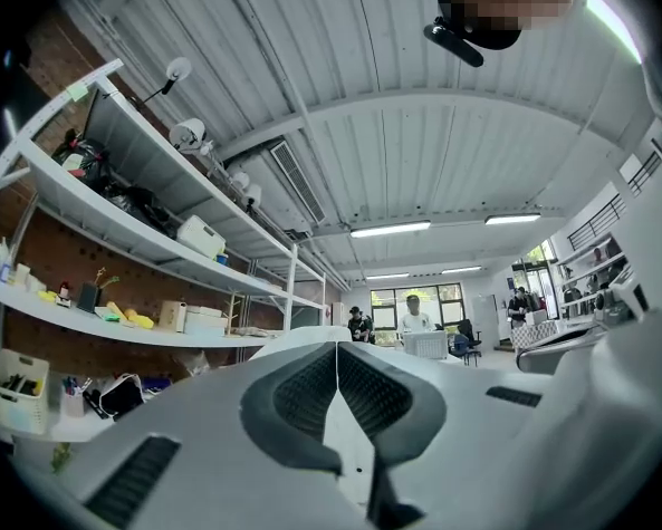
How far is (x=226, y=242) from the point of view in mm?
1481

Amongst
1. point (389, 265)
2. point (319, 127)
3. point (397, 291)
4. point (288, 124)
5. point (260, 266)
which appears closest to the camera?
point (288, 124)

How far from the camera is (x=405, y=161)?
1.655 meters

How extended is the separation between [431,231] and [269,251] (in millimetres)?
2948

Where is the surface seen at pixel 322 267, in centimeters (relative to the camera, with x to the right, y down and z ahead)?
(-20.1, 5.1, 375.9)

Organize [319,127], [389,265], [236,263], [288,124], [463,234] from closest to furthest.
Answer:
[288,124] < [319,127] < [236,263] < [463,234] < [389,265]

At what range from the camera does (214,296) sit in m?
1.426

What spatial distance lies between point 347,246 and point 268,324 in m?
2.292

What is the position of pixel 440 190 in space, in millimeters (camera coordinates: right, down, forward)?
(1532, -1049, 1984)

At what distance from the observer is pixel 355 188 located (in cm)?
210.7

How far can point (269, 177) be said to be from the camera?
62.15 inches

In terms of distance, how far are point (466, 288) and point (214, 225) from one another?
661.5 cm

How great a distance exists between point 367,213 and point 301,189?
1.226 m

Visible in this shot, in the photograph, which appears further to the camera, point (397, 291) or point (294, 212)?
point (397, 291)

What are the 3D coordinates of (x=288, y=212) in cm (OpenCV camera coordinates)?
(-56.0, -69.1, 212.4)

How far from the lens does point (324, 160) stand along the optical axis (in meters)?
1.510

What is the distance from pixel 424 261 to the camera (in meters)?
3.968

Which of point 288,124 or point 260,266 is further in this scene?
point 260,266

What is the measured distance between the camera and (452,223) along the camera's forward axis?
7.602 feet

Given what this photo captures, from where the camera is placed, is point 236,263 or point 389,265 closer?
point 236,263

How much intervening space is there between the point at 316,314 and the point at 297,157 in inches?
83.93

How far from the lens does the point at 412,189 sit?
6.697 ft

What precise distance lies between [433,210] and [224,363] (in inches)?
135.81
